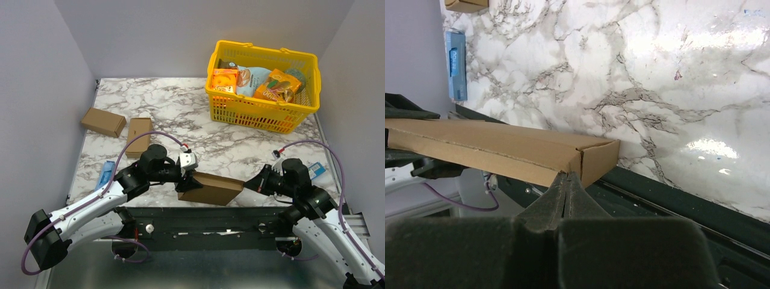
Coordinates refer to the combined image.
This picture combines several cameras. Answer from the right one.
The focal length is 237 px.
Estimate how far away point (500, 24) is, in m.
0.427
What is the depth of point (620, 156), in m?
0.282
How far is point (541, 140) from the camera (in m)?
0.193
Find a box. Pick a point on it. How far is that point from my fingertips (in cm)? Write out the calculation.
Where the fingertips would meet: pixel (569, 177), depth ≈ 14.9 cm
Box: pixel (506, 151), depth ≈ 17.8 cm
Forward = object depth - fingertip depth = 17.8 - 14.9 = 2.9 cm
Right of the fingertips ≈ -4.9 cm
Down from the fingertips ≈ -1.5 cm
Straight-line distance = sqrt(forward^2 + right^2 + down^2) = sqrt(2.9^2 + (-4.9)^2 + (-1.5)^2) = 5.9 cm
